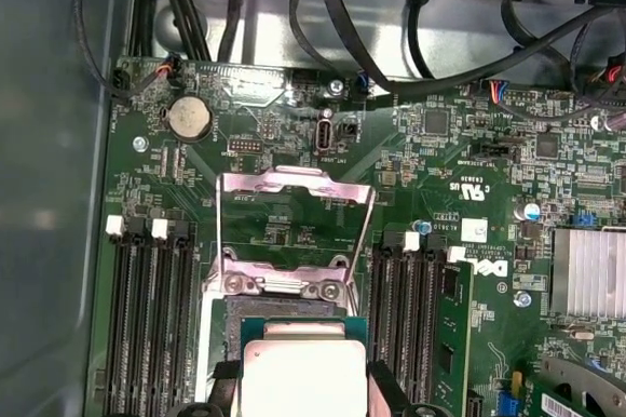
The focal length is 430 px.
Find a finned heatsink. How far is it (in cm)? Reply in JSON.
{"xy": [588, 281], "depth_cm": 20.2}
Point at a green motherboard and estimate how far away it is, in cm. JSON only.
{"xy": [454, 171], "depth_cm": 21.4}
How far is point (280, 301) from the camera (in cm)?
20.6
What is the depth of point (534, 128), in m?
0.216
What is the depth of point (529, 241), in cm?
21.4
